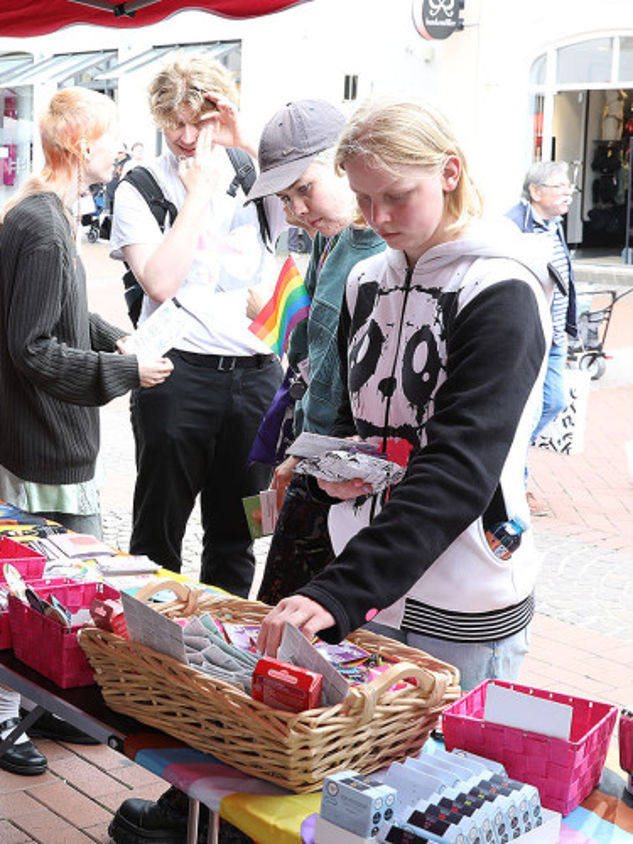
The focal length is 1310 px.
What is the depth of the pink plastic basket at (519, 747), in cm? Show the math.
Endpoints: (442, 719), (604, 765)
Actual size ≈ 25.0 cm
Apparent size = √((604 - 442)² + (765 - 719)²) = 168 px
Depth = focal length · actual size / apparent size = 1310 · 25.0 / 168 = 194.9 cm
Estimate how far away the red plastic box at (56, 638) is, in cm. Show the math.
Endpoints: (7, 597), (119, 597)
Actual size ≈ 21.0 cm
Apparent size = 119 - 7 = 112 px
Depth = focal length · actual size / apparent size = 1310 · 21.0 / 112 = 245.6 cm
